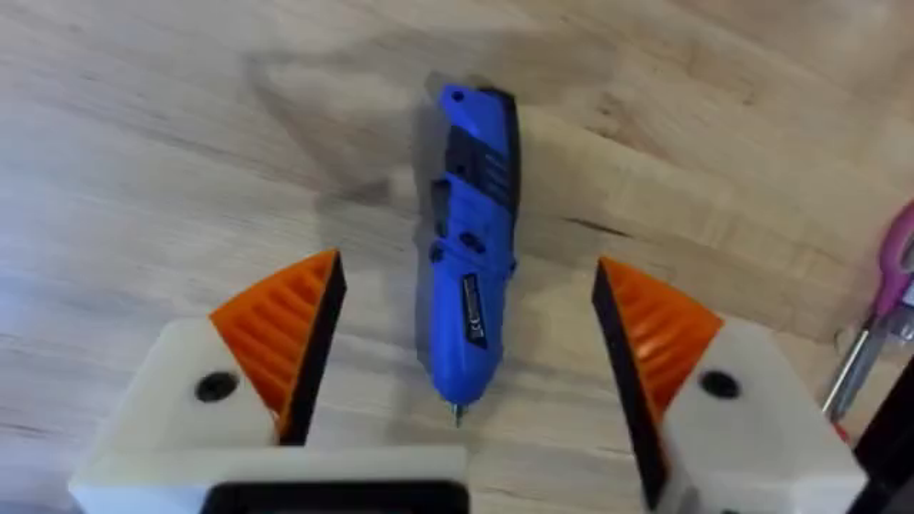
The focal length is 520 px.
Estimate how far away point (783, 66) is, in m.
0.359
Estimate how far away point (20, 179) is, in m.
0.283
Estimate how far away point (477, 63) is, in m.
0.316
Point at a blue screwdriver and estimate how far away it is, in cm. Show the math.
Position in the image: (477, 186)
Edges: (470, 403), (477, 91)
Span in the image = sqrt((477 - 470)^2 + (403 - 91)^2) = 312 px
Actual span ≈ 19.4 cm
Depth = focal length * actual span / span in the image = 520 * 19.4 / 312 = 32.3 cm
